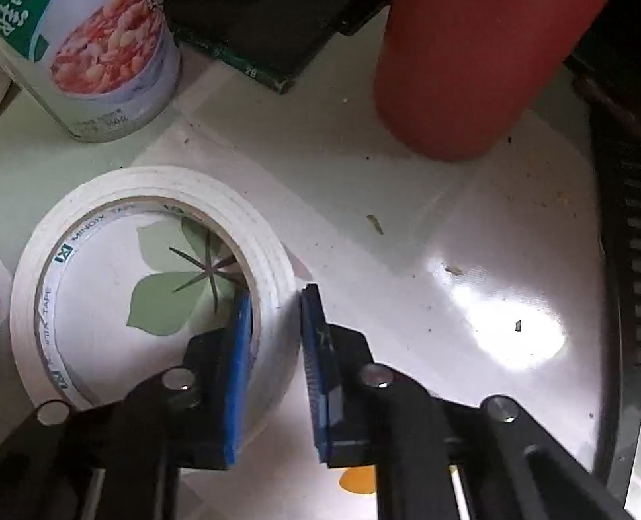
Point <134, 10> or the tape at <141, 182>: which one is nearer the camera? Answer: That would be point <134, 10>.
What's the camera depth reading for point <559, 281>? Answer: Looks like 14.0 cm.
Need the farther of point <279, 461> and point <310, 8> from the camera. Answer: Farther: point <310, 8>
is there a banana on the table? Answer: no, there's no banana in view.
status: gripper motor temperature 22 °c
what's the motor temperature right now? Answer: 22 °c
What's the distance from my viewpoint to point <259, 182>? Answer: 14.0 cm.
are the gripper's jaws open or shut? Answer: they're open
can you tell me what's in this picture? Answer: a gripper with blue-lined jaws is reaching around the side of a white roll of tape on a shiny pale surface, with a can and a red cylindrical object behind it.
